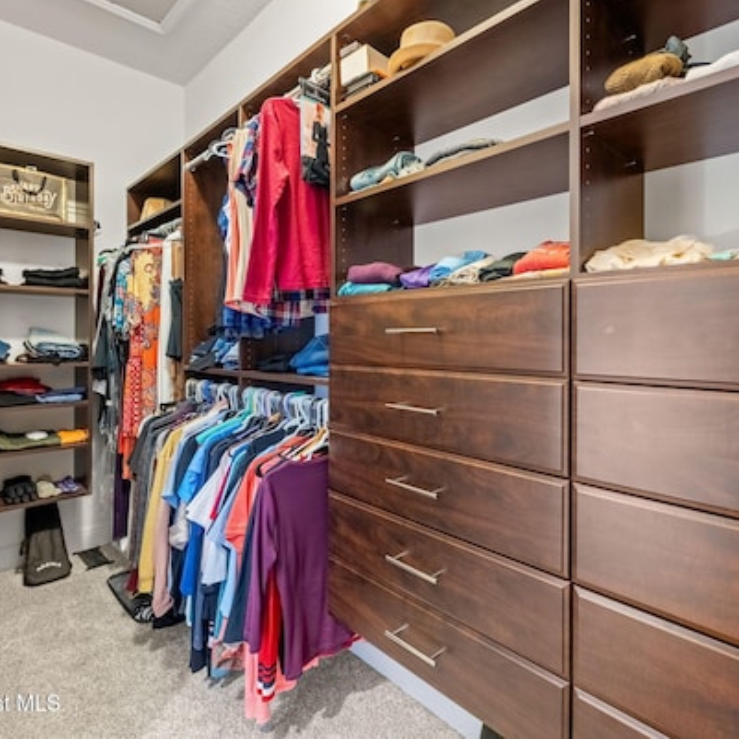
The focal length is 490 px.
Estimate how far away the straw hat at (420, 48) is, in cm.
128.2
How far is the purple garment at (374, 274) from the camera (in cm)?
141.1
